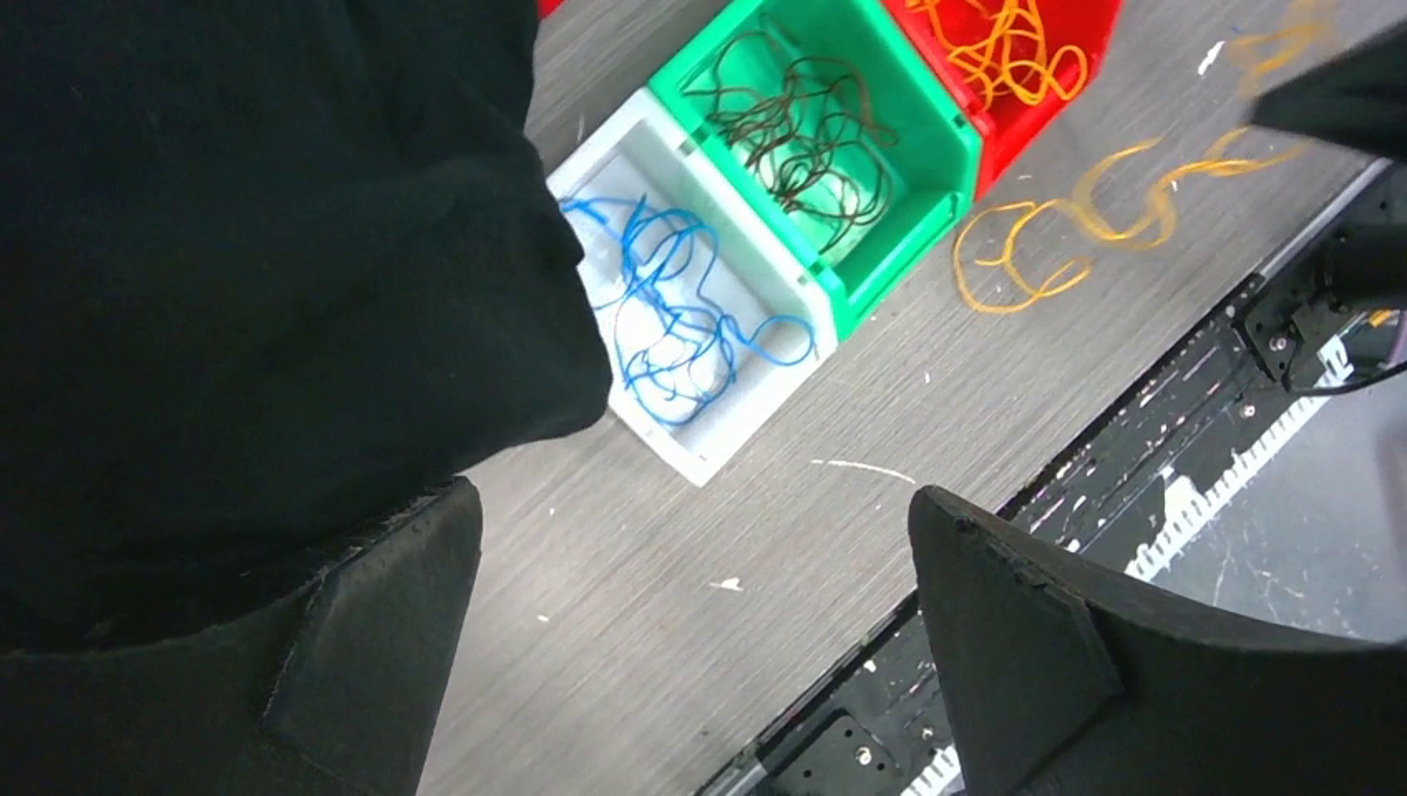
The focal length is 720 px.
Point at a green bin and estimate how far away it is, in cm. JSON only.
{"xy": [842, 33], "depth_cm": 38.5}
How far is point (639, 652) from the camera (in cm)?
46.6
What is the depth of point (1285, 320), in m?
0.54
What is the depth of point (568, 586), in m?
0.45
